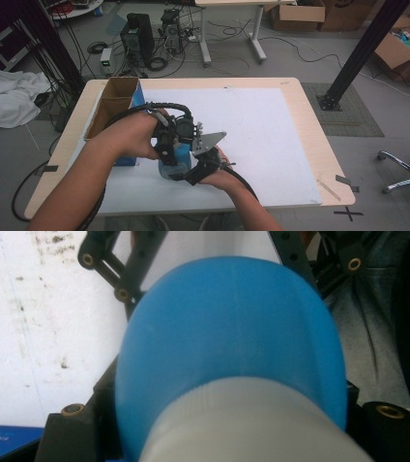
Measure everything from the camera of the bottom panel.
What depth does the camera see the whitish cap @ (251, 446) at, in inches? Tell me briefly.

Looks like 2 inches.

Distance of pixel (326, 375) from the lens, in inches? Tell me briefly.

Estimated at 3 inches.

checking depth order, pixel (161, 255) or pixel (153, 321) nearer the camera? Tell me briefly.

Looks like pixel (153, 321).

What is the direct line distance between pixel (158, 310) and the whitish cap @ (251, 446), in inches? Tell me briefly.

About 2 inches.

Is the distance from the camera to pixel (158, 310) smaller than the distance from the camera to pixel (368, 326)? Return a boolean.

True

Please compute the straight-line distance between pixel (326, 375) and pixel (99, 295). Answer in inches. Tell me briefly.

Around 9 inches.

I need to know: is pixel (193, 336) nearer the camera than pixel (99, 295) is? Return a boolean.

True

